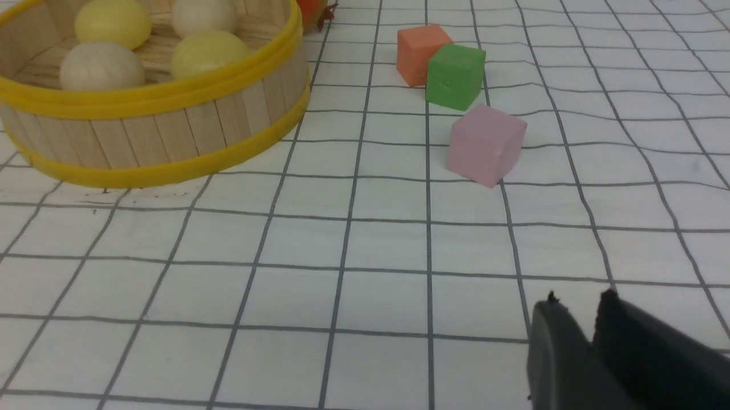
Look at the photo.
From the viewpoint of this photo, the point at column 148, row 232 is 30.4 centimeters away.
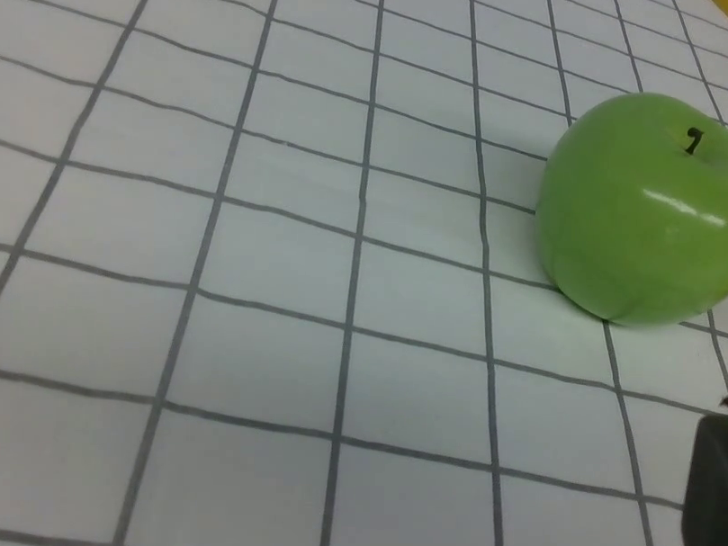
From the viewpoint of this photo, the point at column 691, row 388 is 27.7 centimeters away.
